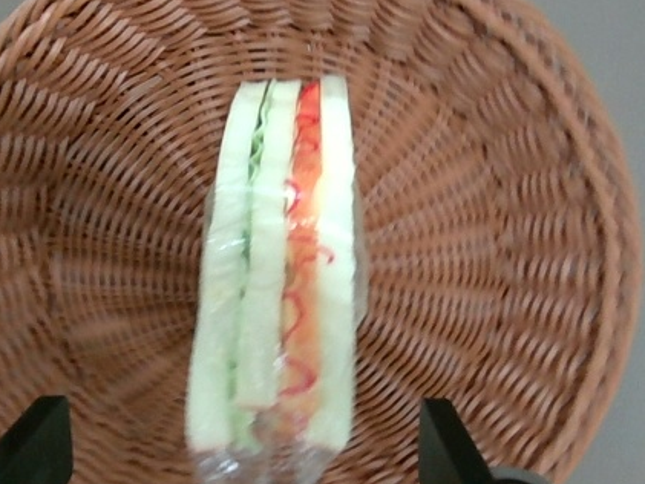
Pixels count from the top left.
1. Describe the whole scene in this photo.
A sandwich in clear plastic wrap, with layers of white bread and green and red-orange fillings, lies in a brown woven basket. Dark gripper fingers show at the bottom corners, and a plain grey surface is visible beyond the basket's rim.
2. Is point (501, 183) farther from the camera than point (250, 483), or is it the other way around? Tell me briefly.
That's point (501, 183).
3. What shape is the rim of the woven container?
The rim is round.
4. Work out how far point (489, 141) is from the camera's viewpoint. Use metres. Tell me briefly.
Estimated at 0.270 m.
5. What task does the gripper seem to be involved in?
It seems to be picking up or putting down a wrapped sandwich in a basket.
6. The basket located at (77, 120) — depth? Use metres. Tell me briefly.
I'd estimate 0.255 m.
